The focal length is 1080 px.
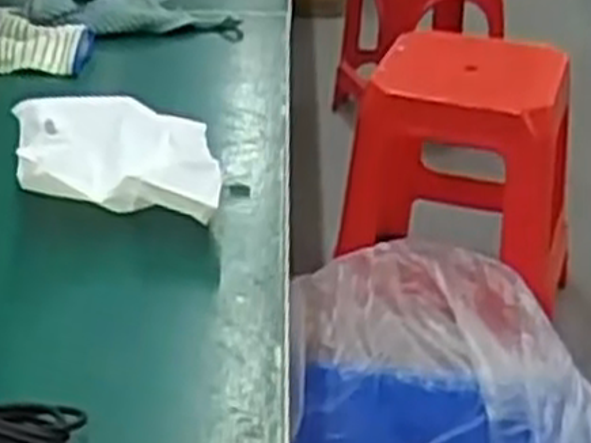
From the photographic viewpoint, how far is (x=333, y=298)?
1.619 metres

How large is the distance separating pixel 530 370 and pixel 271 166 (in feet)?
2.439

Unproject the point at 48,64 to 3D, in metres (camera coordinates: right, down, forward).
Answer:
(-0.238, -0.151, 1.019)

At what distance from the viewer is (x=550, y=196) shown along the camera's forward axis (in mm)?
2167

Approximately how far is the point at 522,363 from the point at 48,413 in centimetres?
103.0

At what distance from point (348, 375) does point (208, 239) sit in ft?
2.550

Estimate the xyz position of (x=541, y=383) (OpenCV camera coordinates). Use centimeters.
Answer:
(33.2, 21.9, 150.1)

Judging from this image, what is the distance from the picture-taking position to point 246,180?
85.1cm

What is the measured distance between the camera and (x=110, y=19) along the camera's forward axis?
1089 mm

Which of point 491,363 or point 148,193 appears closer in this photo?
point 148,193

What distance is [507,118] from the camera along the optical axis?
1.890 meters

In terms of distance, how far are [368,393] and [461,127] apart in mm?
609

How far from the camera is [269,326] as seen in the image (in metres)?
0.677

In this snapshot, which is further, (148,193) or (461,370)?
(461,370)

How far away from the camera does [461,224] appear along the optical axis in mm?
2464

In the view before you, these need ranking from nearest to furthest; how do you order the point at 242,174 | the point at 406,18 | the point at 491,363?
the point at 242,174, the point at 491,363, the point at 406,18

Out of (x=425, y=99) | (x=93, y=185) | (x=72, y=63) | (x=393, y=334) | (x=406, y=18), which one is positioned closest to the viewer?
(x=93, y=185)

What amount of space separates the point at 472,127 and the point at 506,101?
0.086 metres

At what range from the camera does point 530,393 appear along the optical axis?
1500 mm

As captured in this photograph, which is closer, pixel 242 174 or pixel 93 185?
pixel 93 185

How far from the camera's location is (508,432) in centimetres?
150.5

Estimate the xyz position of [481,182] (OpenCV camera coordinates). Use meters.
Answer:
(0.393, -0.083, 2.322)

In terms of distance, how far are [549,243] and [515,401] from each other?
32.73 inches
